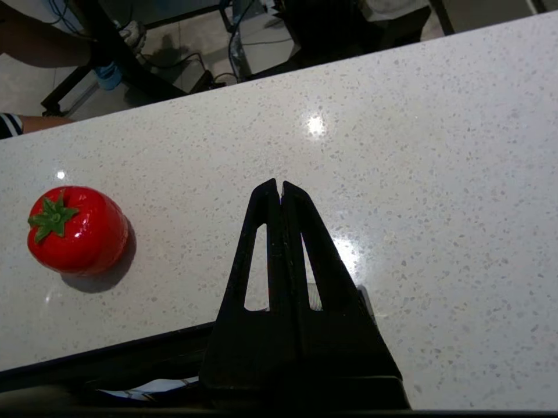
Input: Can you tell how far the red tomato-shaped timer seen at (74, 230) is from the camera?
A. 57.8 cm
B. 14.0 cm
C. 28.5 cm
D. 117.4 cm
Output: C. 28.5 cm
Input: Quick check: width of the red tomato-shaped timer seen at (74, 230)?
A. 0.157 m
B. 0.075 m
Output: B. 0.075 m
